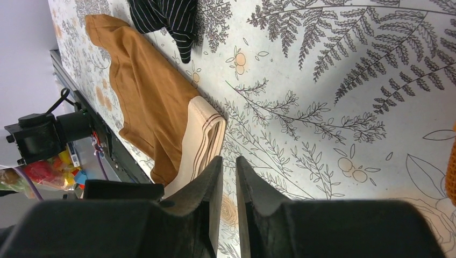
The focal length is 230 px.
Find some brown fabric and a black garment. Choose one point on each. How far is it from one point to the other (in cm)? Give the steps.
Brown fabric: pixel (156, 92), depth ≈ 26.8 cm
Black garment: pixel (156, 13), depth ≈ 20.2 cm
Offset in the image plane ≈ 6.2 cm
Depth offset = 26.8 - 20.2 = 6.6 cm
Total distance = √(offset in the image plane² + depth offset²) = √(6.2² + 6.6²) = 9.1 cm
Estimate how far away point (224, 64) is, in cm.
19.3
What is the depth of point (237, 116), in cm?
20.1
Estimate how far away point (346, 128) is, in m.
0.139
